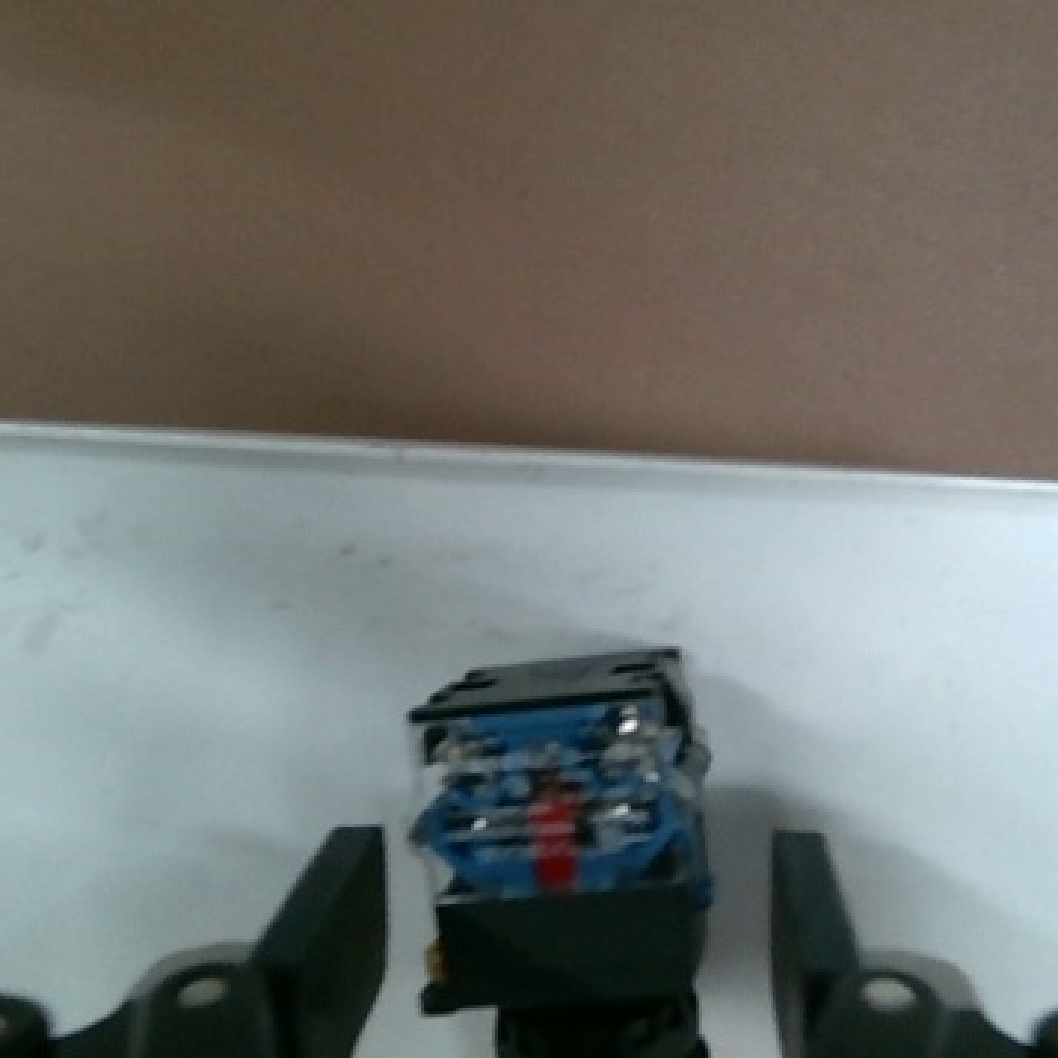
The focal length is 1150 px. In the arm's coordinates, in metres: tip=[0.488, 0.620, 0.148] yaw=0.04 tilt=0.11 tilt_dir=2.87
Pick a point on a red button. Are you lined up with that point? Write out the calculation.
Red button: pixel (558, 893)
Going straight down, the gripper lands at: (584, 887)
Error right in the picture ≈ -0.002 m
Error up in the picture ≈ 0.003 m
Picture right, in the arm's axes = (cos(yaw), sin(yaw)) = (cos(0.04), sin(0.04)) = (0.999, 0.040)
Picture up, in the arm's axes = (-sin(yaw), cos(yaw)) = (-0.040, 0.999)
Move = error right × picture right + error up × picture up = -0.002 × (0.999, 0.040) + 0.003 × (-0.040, 0.999) = (-0.002, 0.003) m
Target = tip + move = (0.488, 0.620) + (-0.002, 0.003) = (0.486, 0.623) m
Length of the move = √((-0.002)² + 0.003²) = 0.004 m
Lined up (within 0.02 m)? 0.004 < 0.02, so yes
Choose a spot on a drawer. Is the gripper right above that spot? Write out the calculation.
Drawer: pixel (146, 614)
Going straight down, the gripper lands at: (584, 887)
Error right in the picture ≈ -0.093 m
Error up in the picture ≈ 0.028 m
Picture right, in the arm's axes = (cos(yaw), sin(yaw)) = (cos(0.04), sin(0.04)) = (0.999, 0.040)
Picture up, in the arm's axes = (-sin(yaw), cos(yaw)) = (-0.040, 0.999)
Move = error right × picture right + error up × picture up = -0.093 × (0.999, 0.040) + 0.028 × (-0.040, 0.999) = (-0.094, 0.024) m
Target = tip + move = (0.488, 0.620) + (-0.094, 0.024) = (0.394, 0.644) m
Length of the move = √((-0.094)² + 0.024²) = 0.097 m
Lined up (within 0.02 m)? 0.097 ≥ 0.02, so no
